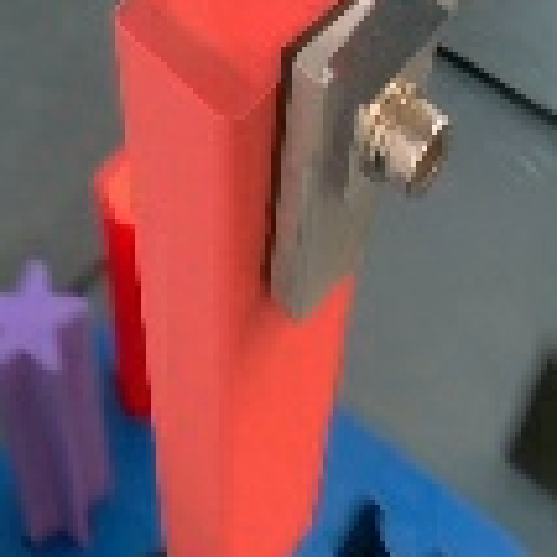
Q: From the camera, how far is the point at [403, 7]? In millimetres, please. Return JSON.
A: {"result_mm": 116}
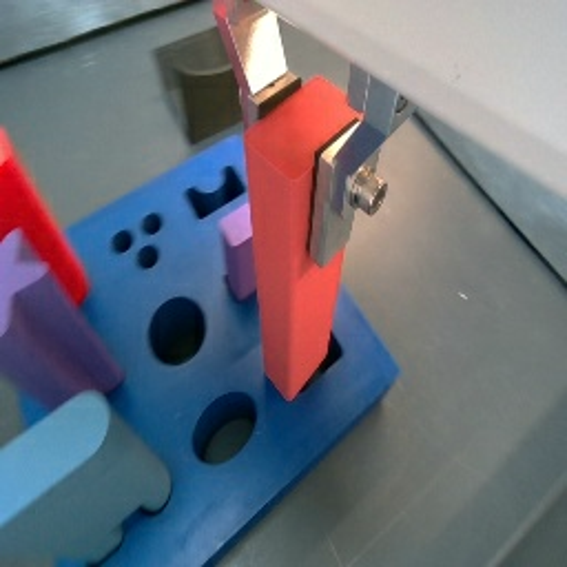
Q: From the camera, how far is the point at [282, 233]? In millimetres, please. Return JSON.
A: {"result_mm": 137}
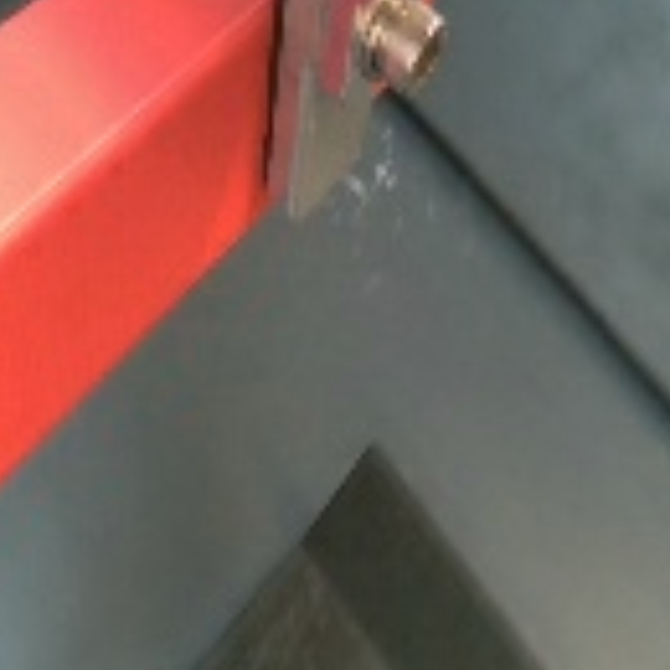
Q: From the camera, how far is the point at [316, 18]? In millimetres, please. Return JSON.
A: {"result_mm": 117}
